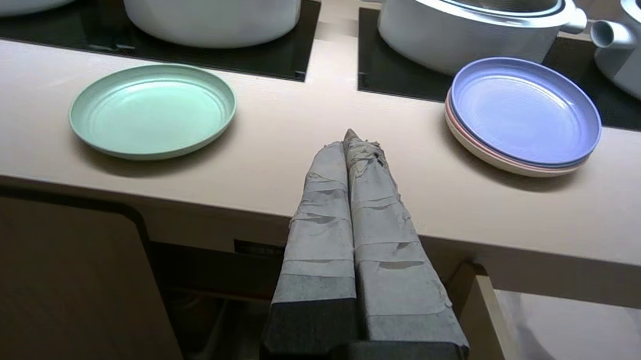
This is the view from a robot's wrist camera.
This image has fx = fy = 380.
Any idea how far the point at 607,151 is from the point at 531,159 (centimeters)?
19.3
Tell me the depth offset from the point at 531,159 to the point at 512,34. In centimeters, please.
11.2
Give me the direct distance from the point at 78,332 to the point at 154,216. In centimeters, please.
42.1
Could you estimate how far the point at 78,332 is from the camera (centimeters)?
67.5
Is the point at 154,216 out past 20 centimeters from the camera?
Yes.
Please tell me the depth of the point at 156,139 as seen from the camera. In centimeters, please.
45.3
